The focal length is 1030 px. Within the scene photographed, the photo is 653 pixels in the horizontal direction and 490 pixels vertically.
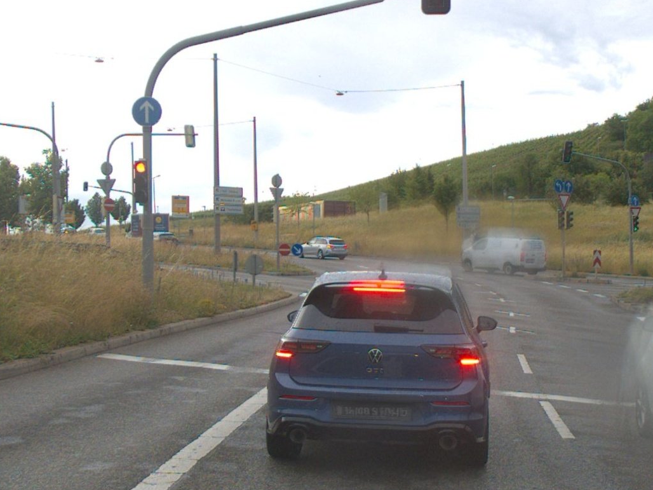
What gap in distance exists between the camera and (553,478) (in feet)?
24.4

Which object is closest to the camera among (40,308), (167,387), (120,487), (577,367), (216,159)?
(120,487)

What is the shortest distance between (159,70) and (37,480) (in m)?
14.7

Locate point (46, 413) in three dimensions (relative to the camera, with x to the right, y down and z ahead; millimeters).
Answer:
(-2754, 1582, 10232)

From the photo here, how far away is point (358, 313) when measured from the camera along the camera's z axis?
758 cm

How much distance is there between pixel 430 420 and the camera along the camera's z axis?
739 centimetres

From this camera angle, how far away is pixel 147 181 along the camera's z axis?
2080 centimetres

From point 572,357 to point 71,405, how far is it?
9.61 m

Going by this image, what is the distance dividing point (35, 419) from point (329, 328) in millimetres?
3670

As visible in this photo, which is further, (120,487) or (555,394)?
(555,394)

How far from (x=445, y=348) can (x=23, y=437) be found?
3.73 meters

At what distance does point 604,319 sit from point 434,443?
19556mm

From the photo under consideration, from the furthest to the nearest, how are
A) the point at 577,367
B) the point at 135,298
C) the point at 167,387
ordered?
the point at 135,298
the point at 577,367
the point at 167,387

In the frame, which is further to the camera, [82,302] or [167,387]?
[82,302]

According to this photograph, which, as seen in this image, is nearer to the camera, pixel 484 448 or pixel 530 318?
pixel 484 448

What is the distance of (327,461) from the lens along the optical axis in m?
7.50

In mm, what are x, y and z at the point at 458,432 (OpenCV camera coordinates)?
(960, 1292, 7365)

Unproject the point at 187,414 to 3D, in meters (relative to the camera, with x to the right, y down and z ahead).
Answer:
(-1.39, 1.63, 10.35)

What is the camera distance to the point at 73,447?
8479 mm

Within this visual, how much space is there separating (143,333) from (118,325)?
0.45 metres

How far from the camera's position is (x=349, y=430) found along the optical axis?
7397 mm

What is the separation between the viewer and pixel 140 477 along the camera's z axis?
732 cm

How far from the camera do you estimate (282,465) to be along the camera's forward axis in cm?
772
